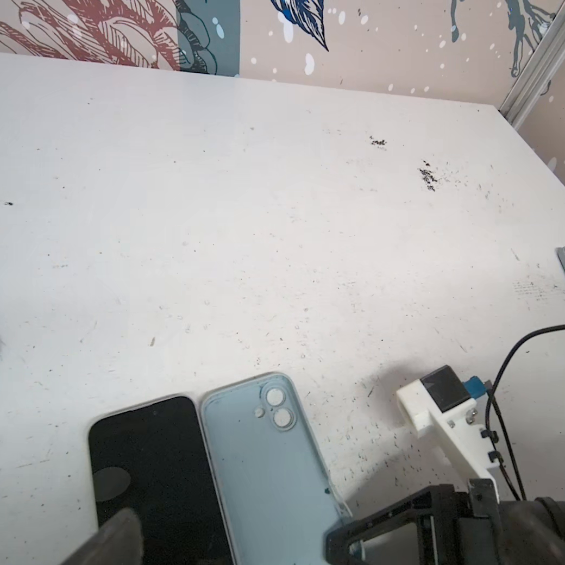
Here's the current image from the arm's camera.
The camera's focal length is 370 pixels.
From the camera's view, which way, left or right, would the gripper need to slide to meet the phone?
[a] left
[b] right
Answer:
[a]
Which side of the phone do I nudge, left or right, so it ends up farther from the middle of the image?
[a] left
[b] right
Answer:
[b]
